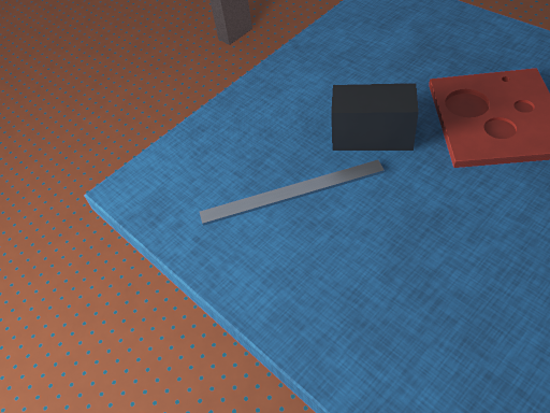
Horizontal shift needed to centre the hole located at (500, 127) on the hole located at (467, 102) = 4.9 cm
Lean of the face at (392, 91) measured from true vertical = 90 degrees
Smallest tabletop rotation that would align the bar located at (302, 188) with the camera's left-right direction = 16 degrees
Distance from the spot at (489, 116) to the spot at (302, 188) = 21.7 cm
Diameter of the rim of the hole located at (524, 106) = 2.0 cm
